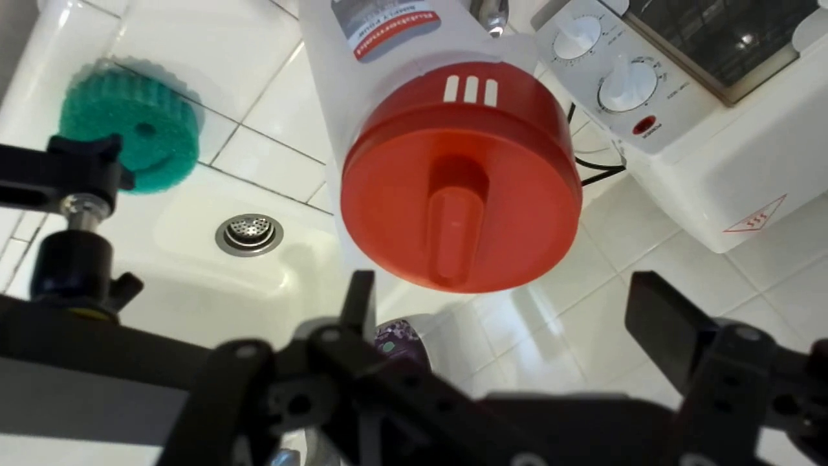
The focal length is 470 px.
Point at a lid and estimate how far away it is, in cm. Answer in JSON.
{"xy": [461, 183], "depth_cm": 20.7}
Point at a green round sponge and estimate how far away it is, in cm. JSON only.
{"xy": [119, 102], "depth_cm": 35.3}
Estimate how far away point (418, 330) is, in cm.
83.4
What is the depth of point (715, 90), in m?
0.317
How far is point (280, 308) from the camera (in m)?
0.926
